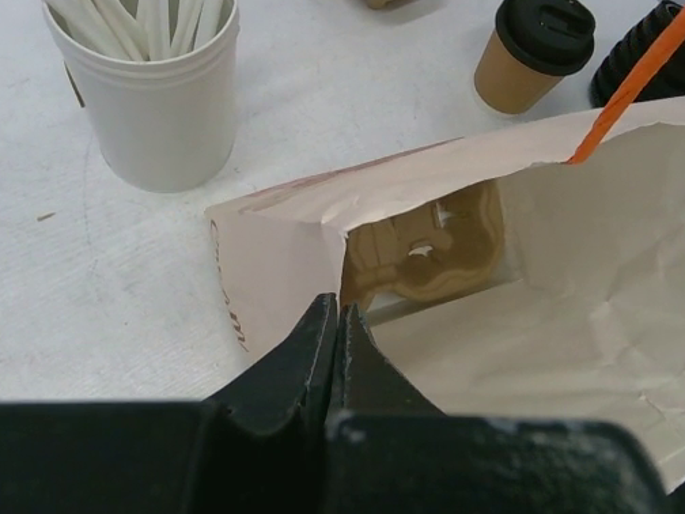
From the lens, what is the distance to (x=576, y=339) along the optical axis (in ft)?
1.07

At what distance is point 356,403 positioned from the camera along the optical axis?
0.08 metres

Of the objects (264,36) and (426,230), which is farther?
(264,36)

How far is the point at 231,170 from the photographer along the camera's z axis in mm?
443

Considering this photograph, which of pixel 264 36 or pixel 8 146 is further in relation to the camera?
pixel 264 36

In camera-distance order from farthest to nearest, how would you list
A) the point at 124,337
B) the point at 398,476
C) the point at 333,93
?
the point at 333,93 > the point at 124,337 > the point at 398,476

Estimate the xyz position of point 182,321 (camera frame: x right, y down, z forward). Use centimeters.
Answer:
(-11.6, 4.7, 39.4)

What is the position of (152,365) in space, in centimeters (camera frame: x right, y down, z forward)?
(-13.3, 7.6, 38.0)

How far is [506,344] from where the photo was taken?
1.149 feet

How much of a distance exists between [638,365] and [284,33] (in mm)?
409

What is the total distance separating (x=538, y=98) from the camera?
0.49 meters

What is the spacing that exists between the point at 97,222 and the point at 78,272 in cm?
4.1

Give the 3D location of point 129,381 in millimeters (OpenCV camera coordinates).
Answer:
(-147, 86, 373)

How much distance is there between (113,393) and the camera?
1.208ft

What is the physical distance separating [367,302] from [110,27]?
234 mm

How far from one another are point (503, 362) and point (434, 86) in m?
0.29

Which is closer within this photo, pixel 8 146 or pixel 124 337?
pixel 124 337

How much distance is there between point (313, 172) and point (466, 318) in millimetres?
182

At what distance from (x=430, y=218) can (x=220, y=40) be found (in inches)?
6.90

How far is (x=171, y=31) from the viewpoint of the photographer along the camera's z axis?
1.132 ft

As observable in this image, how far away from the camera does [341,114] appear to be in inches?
19.06

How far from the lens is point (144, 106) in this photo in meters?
0.32

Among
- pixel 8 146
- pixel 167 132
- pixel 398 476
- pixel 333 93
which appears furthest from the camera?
pixel 333 93
